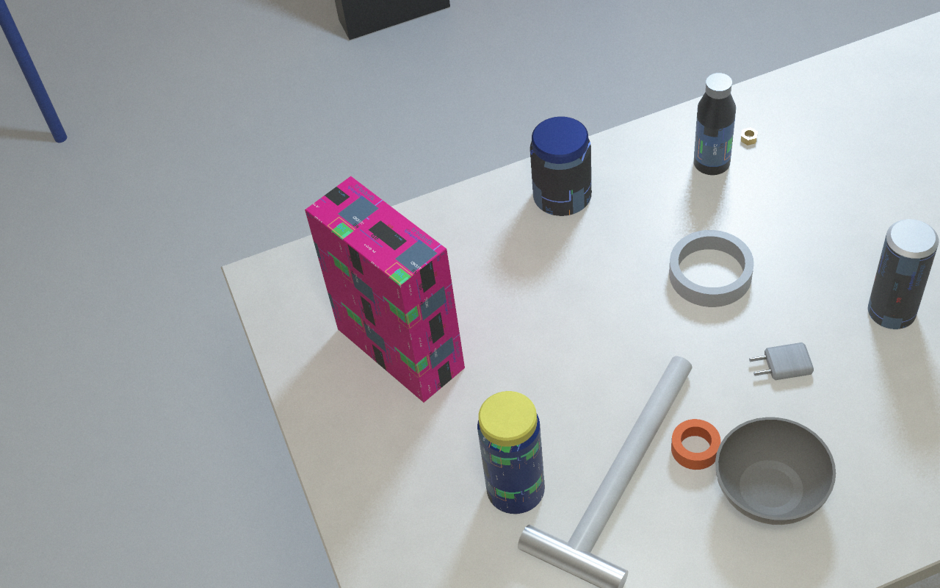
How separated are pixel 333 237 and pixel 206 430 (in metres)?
1.155

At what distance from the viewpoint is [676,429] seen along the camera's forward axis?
54.61 inches

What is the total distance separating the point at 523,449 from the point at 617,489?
0.455 feet

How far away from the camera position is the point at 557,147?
1.529 meters

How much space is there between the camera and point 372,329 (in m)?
1.434

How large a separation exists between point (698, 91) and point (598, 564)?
1732 mm

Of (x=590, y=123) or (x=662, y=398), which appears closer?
(x=662, y=398)

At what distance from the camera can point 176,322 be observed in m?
2.566

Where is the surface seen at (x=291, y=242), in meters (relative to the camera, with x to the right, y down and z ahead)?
(-0.220, -0.063, 1.617)

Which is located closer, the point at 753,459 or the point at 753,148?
the point at 753,459

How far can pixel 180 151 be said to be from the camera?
2.854 metres

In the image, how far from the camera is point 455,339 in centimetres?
142.8

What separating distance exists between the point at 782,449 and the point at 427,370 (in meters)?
0.384

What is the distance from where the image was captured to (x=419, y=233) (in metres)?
1.328

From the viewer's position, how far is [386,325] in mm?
1392

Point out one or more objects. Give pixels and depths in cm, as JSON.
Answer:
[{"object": "can", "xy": [902, 273], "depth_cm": 138.4}, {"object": "charger", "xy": [786, 361], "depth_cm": 143.3}]

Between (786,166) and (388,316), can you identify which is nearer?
(388,316)

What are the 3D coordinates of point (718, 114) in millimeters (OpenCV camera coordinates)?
(293, -211, 1548)
